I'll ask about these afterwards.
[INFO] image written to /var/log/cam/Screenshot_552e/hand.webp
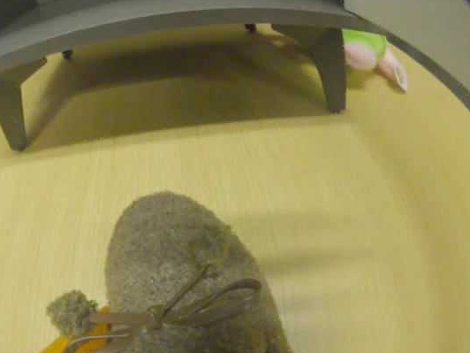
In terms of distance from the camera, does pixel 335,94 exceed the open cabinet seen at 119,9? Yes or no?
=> Yes.
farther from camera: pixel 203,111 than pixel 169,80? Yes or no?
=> No.
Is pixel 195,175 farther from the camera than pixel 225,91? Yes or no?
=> No.
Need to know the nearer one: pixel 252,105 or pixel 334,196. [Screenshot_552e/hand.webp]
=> Pixel 334,196.
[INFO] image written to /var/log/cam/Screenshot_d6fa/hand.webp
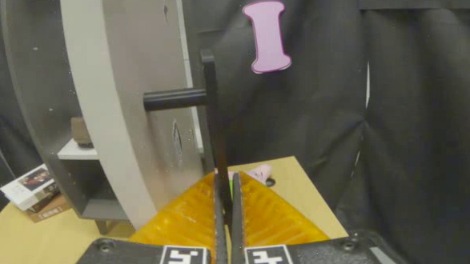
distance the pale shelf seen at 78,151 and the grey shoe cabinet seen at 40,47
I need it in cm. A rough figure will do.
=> ~31 cm.
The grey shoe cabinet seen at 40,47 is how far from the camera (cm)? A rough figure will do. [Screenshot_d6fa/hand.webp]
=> ~47 cm.
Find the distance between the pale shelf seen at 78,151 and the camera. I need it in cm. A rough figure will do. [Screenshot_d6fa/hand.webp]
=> ~54 cm.
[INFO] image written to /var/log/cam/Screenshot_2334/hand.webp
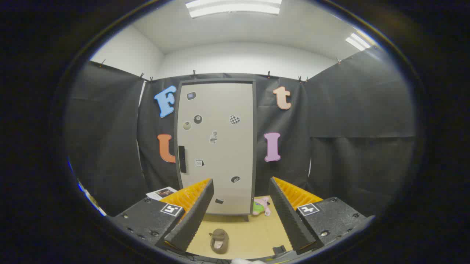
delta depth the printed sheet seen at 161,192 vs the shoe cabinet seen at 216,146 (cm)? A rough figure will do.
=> ~14 cm.
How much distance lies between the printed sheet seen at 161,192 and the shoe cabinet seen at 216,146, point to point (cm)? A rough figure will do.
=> ~73 cm.
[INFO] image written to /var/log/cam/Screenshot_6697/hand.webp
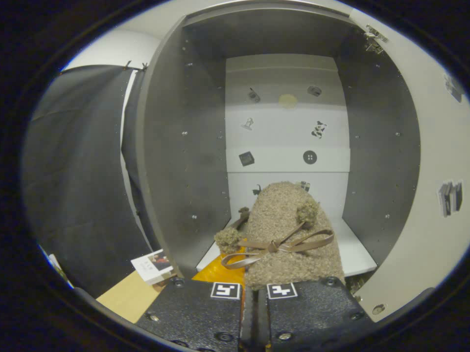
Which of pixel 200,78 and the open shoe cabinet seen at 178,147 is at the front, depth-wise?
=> The open shoe cabinet seen at 178,147.
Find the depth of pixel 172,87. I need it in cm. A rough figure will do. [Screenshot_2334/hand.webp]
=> ~108 cm.
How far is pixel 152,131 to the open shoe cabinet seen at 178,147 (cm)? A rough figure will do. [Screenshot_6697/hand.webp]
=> ~6 cm.
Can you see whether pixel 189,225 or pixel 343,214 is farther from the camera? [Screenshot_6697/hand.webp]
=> Pixel 343,214.
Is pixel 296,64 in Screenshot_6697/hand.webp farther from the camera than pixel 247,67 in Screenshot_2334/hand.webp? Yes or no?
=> No.
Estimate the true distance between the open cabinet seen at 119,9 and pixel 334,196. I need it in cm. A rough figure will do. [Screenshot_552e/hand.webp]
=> ~26 cm.
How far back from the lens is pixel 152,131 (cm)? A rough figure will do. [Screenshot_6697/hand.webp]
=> ~19 cm.
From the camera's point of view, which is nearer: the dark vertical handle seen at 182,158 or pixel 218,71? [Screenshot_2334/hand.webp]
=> The dark vertical handle seen at 182,158.
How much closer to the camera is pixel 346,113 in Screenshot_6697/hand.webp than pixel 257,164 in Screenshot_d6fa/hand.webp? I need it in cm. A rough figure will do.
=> 76 cm.
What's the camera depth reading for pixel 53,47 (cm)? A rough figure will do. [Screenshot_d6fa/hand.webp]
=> ~52 cm.
